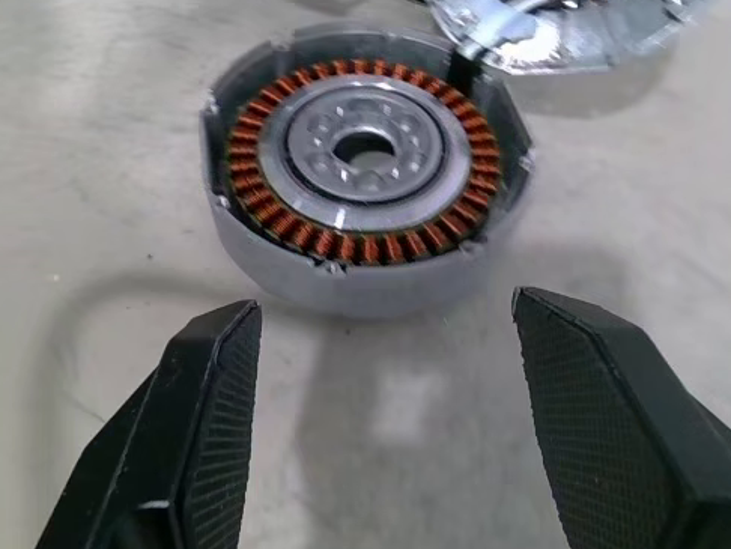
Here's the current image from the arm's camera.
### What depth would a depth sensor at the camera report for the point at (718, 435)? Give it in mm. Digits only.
64

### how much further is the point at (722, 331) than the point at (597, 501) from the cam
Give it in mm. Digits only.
72

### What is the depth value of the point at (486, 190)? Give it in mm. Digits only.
139

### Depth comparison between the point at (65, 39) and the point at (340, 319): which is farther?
point at (65, 39)

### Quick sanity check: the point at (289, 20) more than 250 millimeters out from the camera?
no

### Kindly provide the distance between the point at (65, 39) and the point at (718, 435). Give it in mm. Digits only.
207

